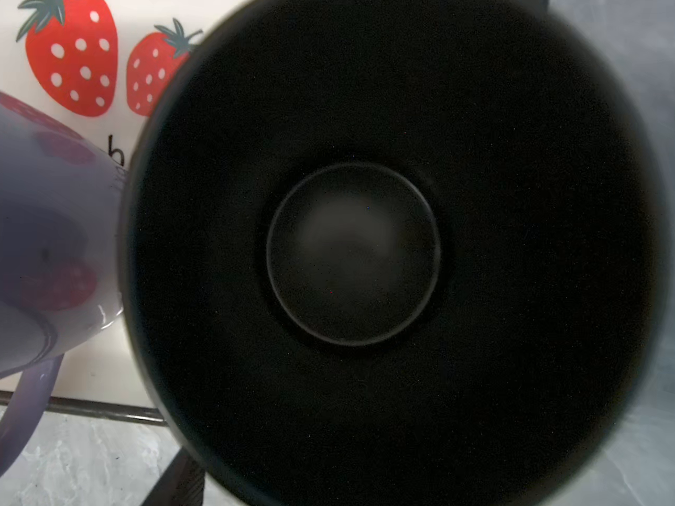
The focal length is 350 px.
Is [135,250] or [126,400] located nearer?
[135,250]

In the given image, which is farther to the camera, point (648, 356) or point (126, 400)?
point (126, 400)

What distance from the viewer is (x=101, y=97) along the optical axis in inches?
5.92

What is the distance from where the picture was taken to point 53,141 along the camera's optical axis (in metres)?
0.094

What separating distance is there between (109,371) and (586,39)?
0.784 feet

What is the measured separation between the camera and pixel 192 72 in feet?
0.177

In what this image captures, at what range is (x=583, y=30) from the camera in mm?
153

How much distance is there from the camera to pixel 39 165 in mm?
83

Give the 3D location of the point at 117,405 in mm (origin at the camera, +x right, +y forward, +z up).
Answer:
(-103, 151, -67)

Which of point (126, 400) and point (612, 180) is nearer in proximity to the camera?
point (612, 180)

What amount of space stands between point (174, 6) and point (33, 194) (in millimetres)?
114

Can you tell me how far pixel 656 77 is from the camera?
153 mm

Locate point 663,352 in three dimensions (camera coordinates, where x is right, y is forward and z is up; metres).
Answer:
(0.124, 0.153, -0.036)

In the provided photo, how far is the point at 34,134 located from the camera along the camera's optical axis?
0.087 meters

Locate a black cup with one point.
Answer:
(351, 254)

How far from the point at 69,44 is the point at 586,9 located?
8.66 inches

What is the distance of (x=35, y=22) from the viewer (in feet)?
0.493

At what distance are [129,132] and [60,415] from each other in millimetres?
131
